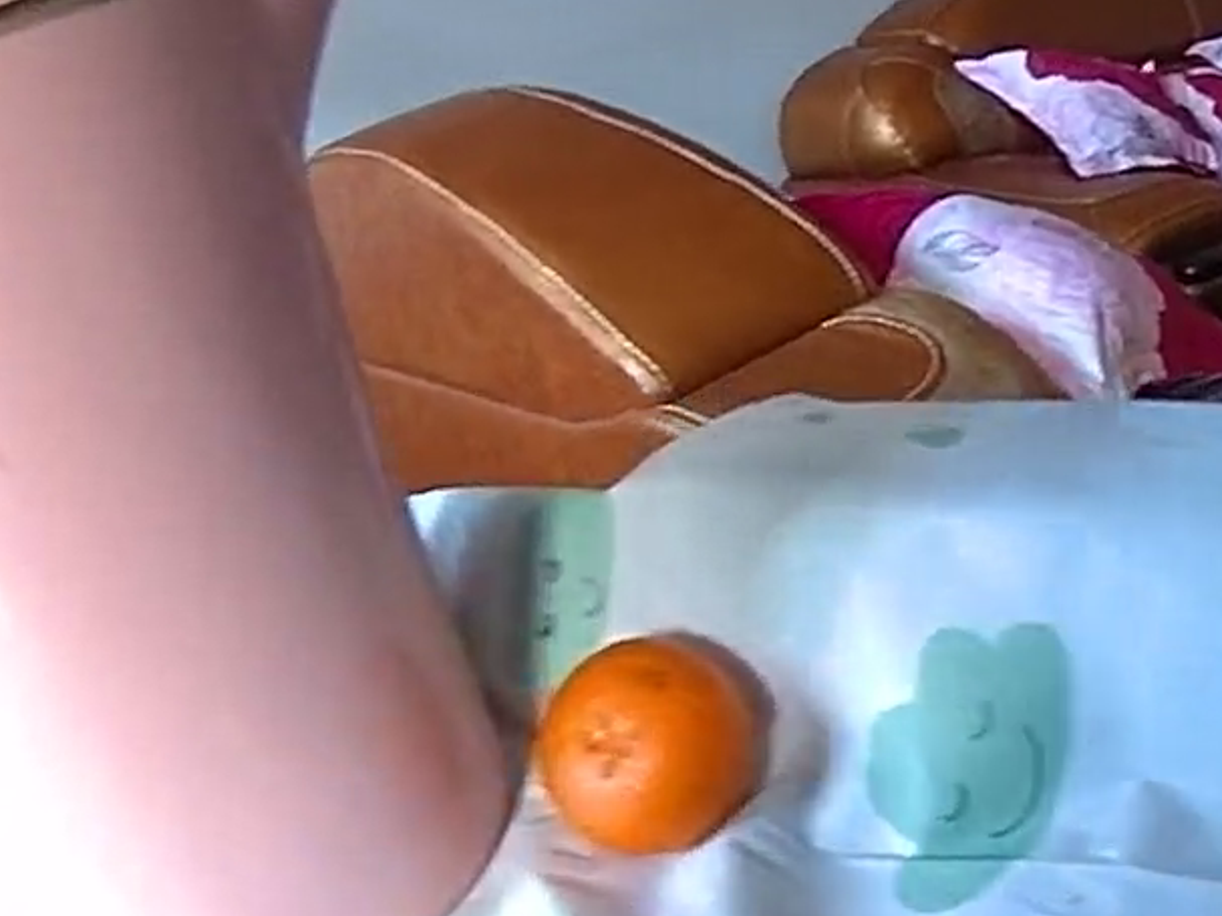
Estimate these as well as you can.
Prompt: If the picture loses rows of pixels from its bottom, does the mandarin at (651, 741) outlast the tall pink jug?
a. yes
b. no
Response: b

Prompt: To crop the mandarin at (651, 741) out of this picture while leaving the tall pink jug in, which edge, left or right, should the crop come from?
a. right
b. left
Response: a

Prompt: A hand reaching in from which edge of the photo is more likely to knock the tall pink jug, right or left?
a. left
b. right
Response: a

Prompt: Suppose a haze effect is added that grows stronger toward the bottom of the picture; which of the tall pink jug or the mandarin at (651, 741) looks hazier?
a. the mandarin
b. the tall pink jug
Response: a

